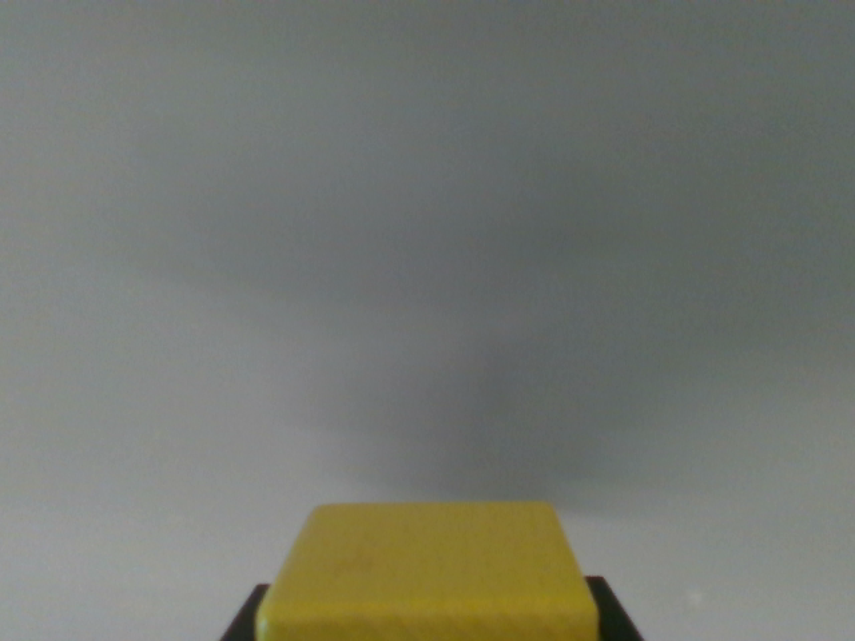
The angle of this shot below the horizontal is 84 deg.
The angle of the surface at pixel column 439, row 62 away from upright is 90 deg.
